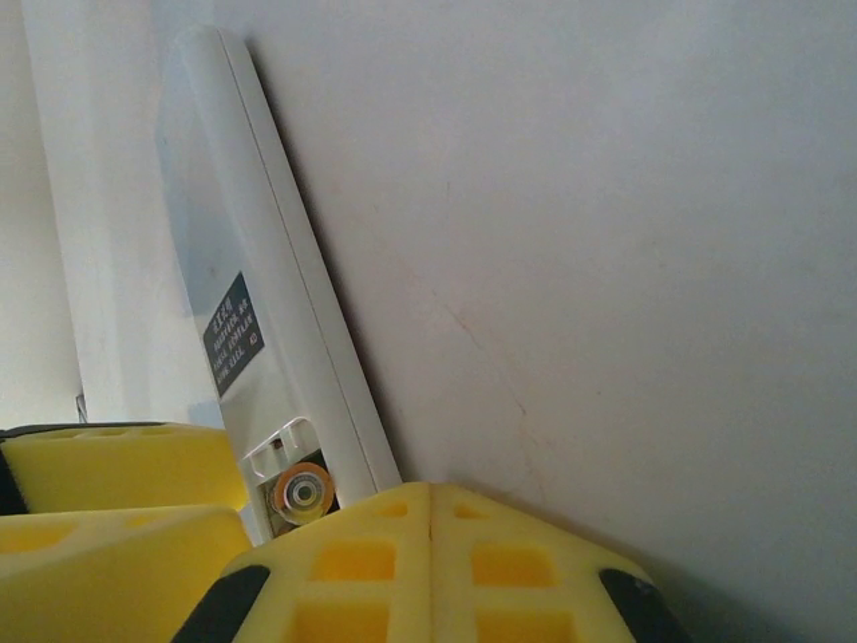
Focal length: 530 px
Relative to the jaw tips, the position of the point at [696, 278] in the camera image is higher.
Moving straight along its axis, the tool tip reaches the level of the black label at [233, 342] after 35 millimetres.
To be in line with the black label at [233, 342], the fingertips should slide 45 millimetres to the left.
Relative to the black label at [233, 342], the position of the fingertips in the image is lower.
